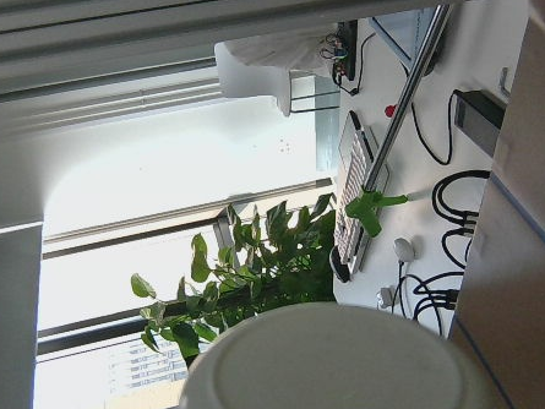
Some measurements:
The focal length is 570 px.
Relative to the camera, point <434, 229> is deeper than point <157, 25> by 568 mm.
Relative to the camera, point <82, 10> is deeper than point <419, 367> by 261 mm.
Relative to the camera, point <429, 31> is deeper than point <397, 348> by 607 mm.
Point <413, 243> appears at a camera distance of 1066 mm.
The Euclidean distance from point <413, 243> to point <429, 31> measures 454 mm.
